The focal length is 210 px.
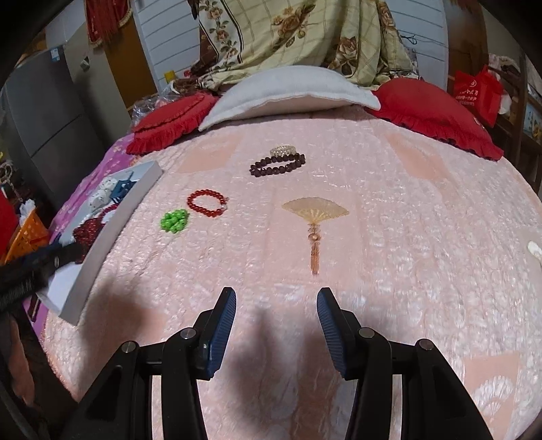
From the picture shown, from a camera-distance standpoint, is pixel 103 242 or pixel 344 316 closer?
pixel 344 316

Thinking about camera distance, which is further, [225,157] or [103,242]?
[225,157]

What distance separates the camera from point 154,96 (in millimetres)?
769

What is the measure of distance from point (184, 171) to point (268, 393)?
1.214 feet

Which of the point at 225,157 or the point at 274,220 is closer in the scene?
the point at 274,220

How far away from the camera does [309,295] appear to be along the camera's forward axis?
0.172 meters

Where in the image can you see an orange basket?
(29,233)

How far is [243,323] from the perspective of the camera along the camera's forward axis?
0.545ft

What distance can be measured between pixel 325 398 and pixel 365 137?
399mm

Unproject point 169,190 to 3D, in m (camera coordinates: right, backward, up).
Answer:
(-0.175, -0.318, 0.084)

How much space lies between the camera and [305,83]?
359 mm

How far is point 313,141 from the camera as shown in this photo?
0.337 meters

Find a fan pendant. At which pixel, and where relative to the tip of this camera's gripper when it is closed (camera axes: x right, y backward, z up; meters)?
[315, 216], offset (0.046, -0.098, 0.062)

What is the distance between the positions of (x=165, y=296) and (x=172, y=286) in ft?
0.046

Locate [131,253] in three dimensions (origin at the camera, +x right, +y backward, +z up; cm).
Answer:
(-19.5, -24.2, -1.8)

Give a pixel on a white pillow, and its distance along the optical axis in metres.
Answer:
(288, 91), 0.369 metres

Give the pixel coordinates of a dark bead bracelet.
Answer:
(278, 163)

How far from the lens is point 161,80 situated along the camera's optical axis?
882mm

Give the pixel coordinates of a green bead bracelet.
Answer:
(174, 221)

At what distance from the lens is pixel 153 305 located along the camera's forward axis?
0.188m

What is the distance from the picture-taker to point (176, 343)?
0.221ft

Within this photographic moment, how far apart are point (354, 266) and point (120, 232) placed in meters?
0.342

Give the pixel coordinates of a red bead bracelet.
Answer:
(207, 202)
